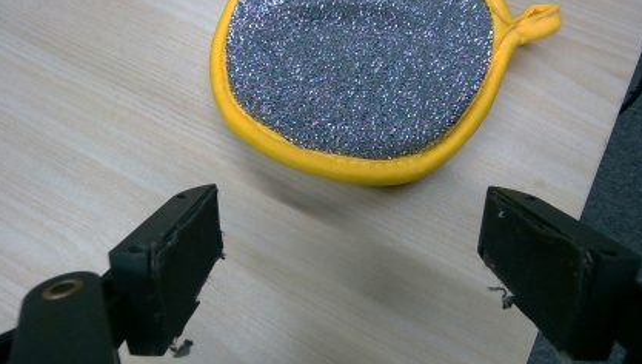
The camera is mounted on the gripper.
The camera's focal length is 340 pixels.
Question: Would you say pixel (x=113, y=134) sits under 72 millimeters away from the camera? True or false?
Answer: false

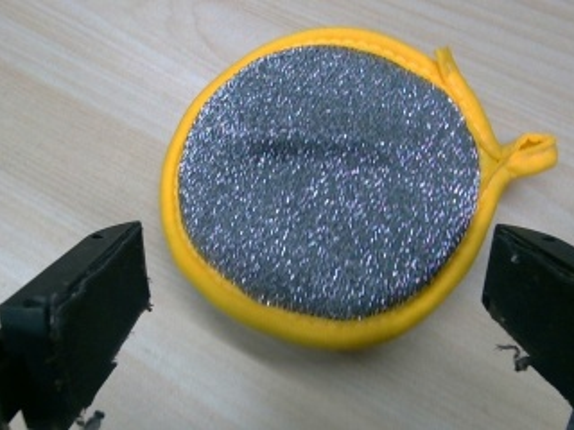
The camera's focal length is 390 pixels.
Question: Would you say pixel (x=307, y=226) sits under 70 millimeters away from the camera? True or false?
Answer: false

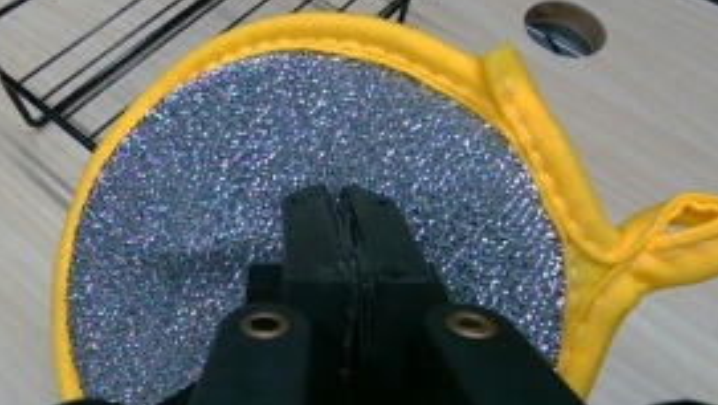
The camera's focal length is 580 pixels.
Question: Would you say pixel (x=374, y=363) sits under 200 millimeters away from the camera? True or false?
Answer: true

